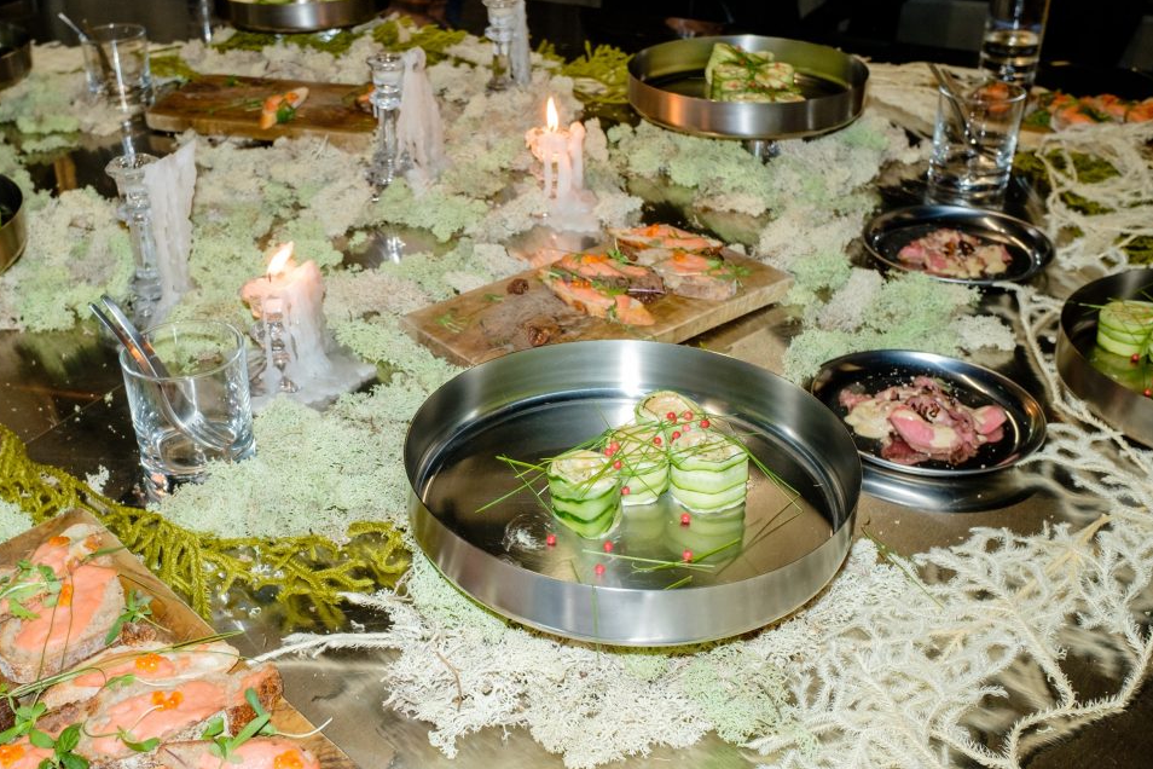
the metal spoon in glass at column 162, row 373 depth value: 85.7 cm.
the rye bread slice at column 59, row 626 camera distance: 71.3 cm.
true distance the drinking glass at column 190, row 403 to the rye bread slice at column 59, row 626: 19.9 cm.
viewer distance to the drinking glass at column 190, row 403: 88.0 cm.
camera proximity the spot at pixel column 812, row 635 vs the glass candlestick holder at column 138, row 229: The spot at pixel column 812, row 635.
